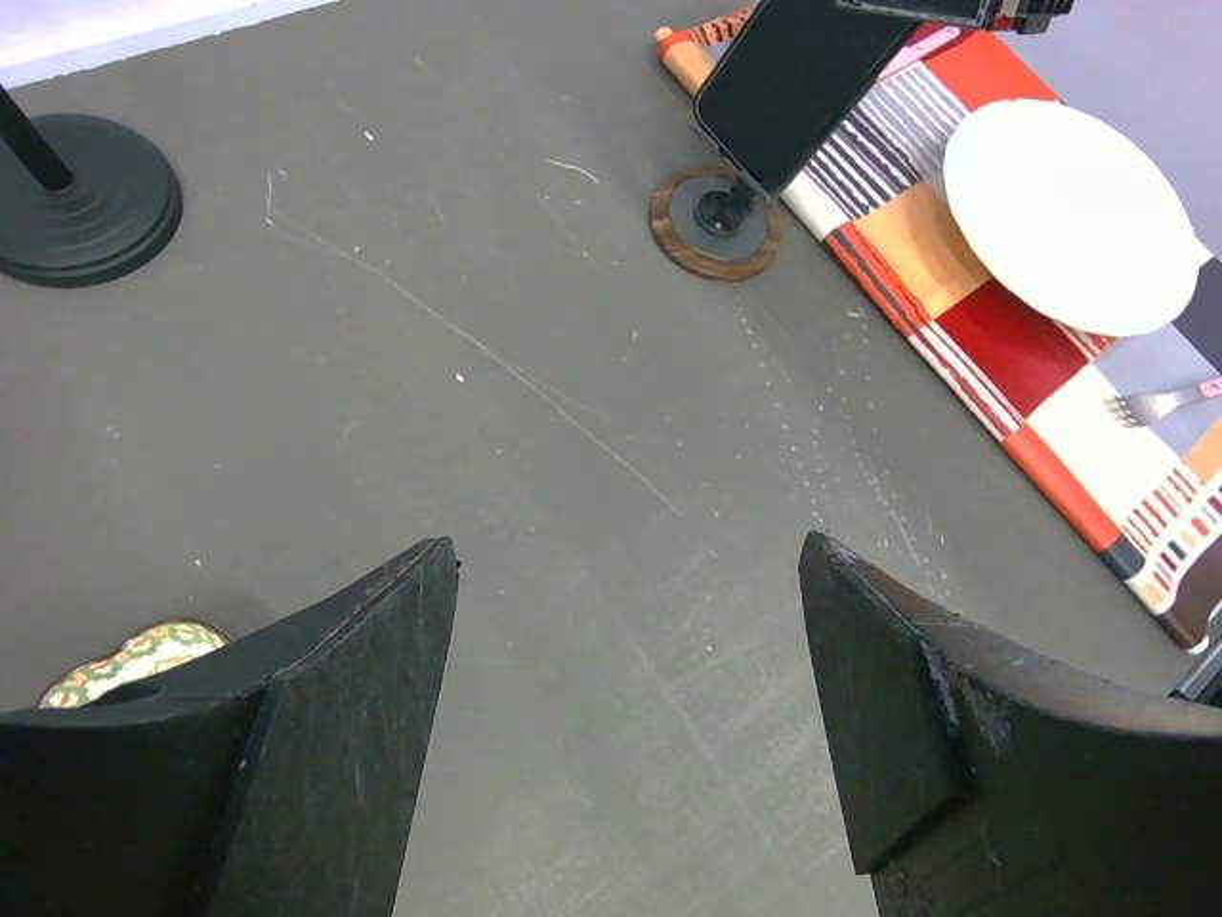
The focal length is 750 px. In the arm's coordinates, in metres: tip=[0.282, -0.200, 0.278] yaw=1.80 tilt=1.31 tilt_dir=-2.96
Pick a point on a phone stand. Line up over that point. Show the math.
Phone stand: pixel (86, 201)
Where the gripper would land: (531, 707)
Error right in the picture ≈ -0.266 m
Error up in the picture ≈ 0.256 m
Picture right, in the arm's axes = (cos(yaw), sin(yaw)) = (cos(1.80), sin(1.80)) = (-0.227, 0.974)
Picture up, in the arm's axes = (-sin(yaw), cos(yaw)) = (-0.974, -0.227)
Move = error right × picture right + error up × picture up = -0.266 × (-0.227, 0.974) + 0.256 × (-0.974, -0.227) = (-0.189, -0.317) m
Goal = tip + move = (0.282, -0.200) + (-0.189, -0.317) = (0.093, -0.517) m
Length of the move = √((-0.189)² + (-0.317)²) = 0.369 m
Already lined up (within 0.02 m)? 0.369 ≥ 0.02, so no
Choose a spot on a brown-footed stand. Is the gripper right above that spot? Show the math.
Brown-footed stand: pixel (713, 220)
Where the gripper would land: (531, 707)
Error right in the picture ≈ 0.104 m
Error up in the picture ≈ 0.317 m
Picture right, in the arm's axes = (cos(yaw), sin(yaw)) = (cos(1.80), sin(1.80)) = (-0.227, 0.974)
Picture up, in the arm's axes = (-sin(yaw), cos(yaw)) = (-0.974, -0.227)
Move = error right × picture right + error up × picture up = 0.104 × (-0.227, 0.974) + 0.317 × (-0.974, -0.227) = (-0.332, 0.029) m
Goal = tip + move = (0.282, -0.200) + (-0.332, 0.029) = (-0.050, -0.171) m
Length of the move = √((-0.332)² + 0.029²) = 0.333 m
Lined up (within 0.02 m)? 0.333 ≥ 0.02, so no
